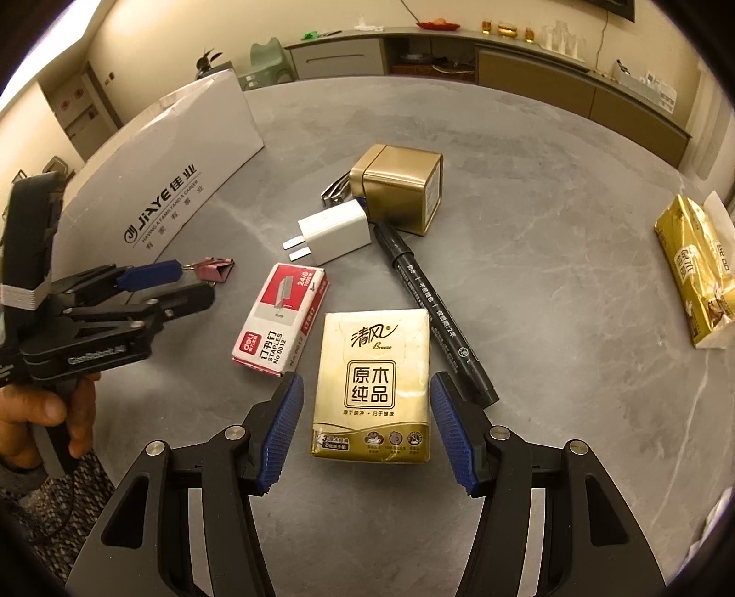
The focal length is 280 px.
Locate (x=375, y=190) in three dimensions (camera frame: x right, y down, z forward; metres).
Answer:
(0.008, -0.071, 0.170)

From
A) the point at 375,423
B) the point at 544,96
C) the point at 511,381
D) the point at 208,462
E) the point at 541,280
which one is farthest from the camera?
the point at 544,96

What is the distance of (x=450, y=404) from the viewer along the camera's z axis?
91 mm

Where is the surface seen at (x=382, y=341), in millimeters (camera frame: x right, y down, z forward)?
(9, 17, 128)

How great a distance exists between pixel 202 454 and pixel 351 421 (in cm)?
6.3

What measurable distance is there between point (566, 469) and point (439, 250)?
152mm

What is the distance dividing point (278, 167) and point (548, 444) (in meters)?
0.331

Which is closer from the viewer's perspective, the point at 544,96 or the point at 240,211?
the point at 240,211

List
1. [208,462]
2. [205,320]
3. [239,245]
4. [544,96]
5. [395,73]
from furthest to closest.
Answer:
[395,73] > [544,96] > [239,245] > [205,320] > [208,462]

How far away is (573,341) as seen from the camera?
5.35 inches

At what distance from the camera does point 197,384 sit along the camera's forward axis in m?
0.162

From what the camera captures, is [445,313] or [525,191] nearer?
[445,313]

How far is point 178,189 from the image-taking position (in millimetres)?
227

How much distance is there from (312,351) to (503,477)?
12.6 cm

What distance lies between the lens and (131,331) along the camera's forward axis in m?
0.102

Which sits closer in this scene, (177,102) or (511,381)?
(511,381)

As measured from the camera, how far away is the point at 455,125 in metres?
0.268

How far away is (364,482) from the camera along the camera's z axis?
0.121 metres

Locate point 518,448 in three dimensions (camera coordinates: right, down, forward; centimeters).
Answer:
(4.5, 4.2, 6.5)

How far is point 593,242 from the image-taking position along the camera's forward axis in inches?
6.53

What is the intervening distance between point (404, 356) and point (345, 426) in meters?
0.040

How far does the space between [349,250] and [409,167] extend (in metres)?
0.067

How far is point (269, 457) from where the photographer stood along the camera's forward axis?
6.9 cm
